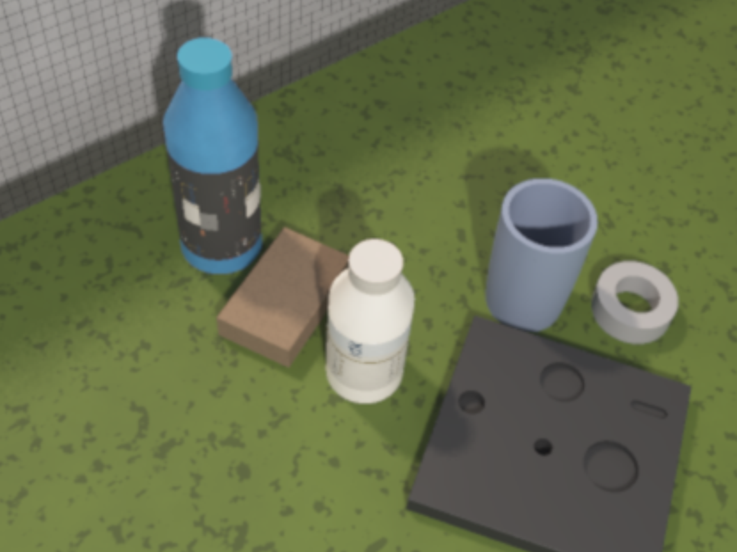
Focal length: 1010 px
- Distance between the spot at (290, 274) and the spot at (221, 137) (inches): 4.6
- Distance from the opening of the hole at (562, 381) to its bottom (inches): 0.2
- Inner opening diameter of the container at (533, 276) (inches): 2.1
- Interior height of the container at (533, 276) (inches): 3.6
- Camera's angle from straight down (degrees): 36
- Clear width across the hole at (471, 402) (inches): 0.7
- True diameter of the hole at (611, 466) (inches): 1.4
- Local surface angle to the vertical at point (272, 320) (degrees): 90
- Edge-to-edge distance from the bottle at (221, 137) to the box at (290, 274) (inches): 0.5
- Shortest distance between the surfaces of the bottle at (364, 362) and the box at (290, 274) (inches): 0.7
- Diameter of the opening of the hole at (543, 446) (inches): 0.5
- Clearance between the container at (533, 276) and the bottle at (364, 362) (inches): 2.8
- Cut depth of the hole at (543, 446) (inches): 0.4
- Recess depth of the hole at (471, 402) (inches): 0.3
